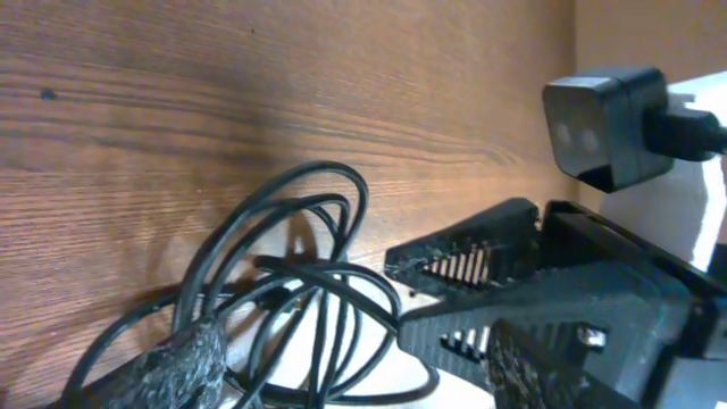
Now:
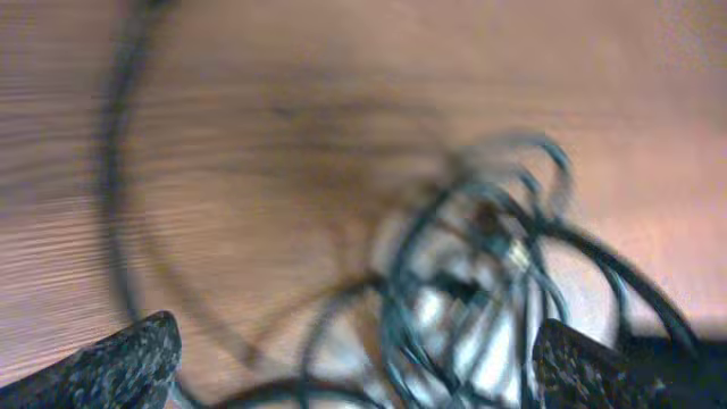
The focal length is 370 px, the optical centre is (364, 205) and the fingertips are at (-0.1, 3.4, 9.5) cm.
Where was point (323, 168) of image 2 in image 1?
[103, 165]
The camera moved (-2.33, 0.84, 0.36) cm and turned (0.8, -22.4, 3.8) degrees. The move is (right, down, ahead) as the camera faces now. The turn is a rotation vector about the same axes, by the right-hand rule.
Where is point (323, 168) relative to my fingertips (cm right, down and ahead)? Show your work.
Match in image 1: (103, 165)
Lens distortion: small
Without the rotation = (103, 165) rotated by (-0.8, 22.4, -3.8) degrees = (279, 187)
Parallax in x = 279 - 323 = -44 px
Pixels from centre = 279 - 364 = -85 px
Depth = (focal length * move right - pixels from centre * move ahead) / parallax = (370 * (-2.33) - (-85) * 0.36) / (-44) = (-862.1 - (-30.6)) / (-44) = -831.5 / (-44) = 18.9 cm
Right of the camera = (x - centre x) * depth / focal length = (323 - 364) * 18.9 / 370 = -2.1 cm
Down from the camera = (y - centre y) * depth / focal length = (168 - 205) * 18.9 / 370 = -1.9 cm
Offset = (right, down, depth) - fingertips = (-2.1, -1.9, 18.9) - (-0.1, 3.4, 9.5) = (-2.0, -5.3, 9.4) cm
Is that point where the fingertips would close? no
